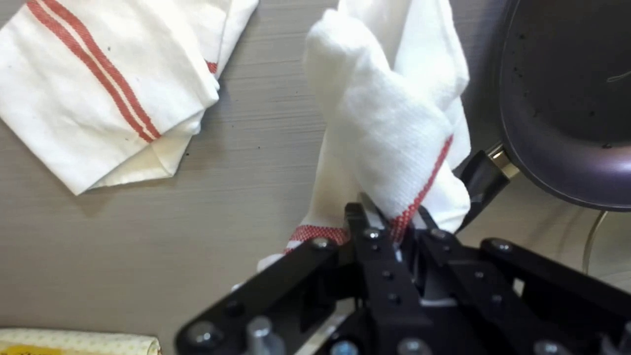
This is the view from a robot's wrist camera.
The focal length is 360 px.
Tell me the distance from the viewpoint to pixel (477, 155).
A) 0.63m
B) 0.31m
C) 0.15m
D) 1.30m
B
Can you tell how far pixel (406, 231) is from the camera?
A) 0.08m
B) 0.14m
B
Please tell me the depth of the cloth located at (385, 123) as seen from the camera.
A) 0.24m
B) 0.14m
B
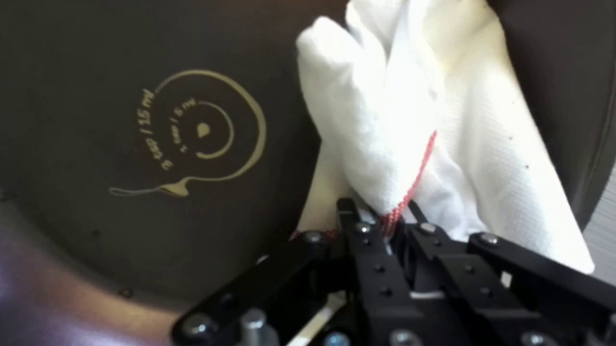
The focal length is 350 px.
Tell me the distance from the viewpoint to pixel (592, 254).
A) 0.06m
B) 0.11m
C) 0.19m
C
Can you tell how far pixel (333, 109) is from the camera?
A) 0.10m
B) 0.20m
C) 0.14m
C
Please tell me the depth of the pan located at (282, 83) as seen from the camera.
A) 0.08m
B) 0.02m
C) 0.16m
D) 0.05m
C
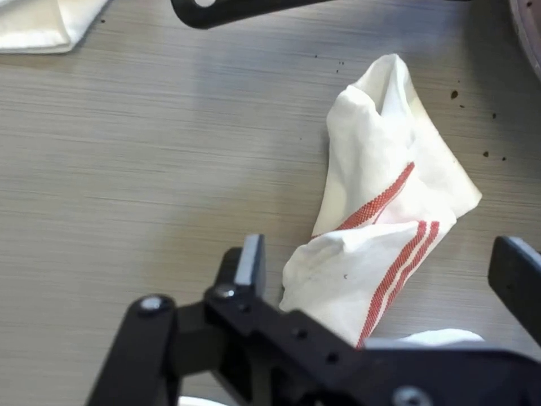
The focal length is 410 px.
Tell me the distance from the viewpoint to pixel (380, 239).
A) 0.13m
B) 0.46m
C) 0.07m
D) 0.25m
D
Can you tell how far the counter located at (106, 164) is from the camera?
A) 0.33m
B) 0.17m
A
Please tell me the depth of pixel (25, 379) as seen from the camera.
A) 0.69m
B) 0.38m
B
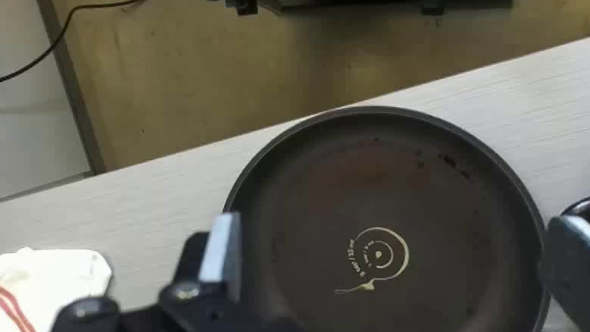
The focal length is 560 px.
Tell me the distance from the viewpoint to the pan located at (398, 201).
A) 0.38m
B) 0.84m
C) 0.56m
C
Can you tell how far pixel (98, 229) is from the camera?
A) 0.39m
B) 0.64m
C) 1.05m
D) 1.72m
B
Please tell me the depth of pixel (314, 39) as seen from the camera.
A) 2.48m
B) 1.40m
B
